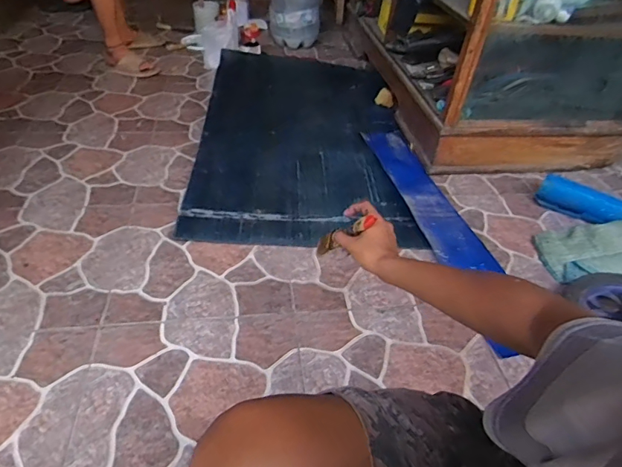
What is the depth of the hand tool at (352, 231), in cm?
71.1
